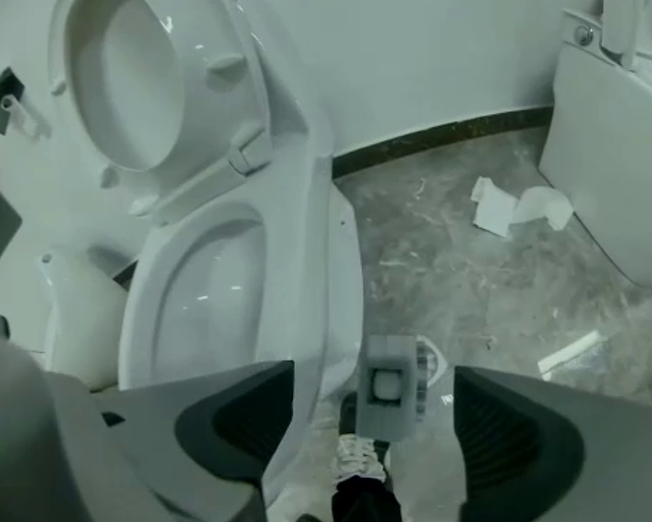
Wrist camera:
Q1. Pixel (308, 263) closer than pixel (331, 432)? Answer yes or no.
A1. yes

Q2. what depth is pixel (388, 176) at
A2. approximately 70.2 cm

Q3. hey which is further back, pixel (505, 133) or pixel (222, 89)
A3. pixel (505, 133)

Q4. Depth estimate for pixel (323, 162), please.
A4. approximately 30.0 cm

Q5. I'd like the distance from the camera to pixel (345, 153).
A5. approximately 71.0 cm

